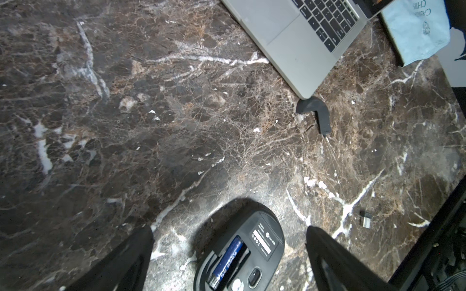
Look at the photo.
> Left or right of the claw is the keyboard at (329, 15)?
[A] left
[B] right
[B] right
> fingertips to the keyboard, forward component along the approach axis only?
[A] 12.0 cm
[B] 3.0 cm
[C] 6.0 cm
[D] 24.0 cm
[D] 24.0 cm
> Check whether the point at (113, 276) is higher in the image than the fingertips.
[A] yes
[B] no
[B] no
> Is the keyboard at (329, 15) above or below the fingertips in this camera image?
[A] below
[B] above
[B] above
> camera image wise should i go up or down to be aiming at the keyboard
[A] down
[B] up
[B] up
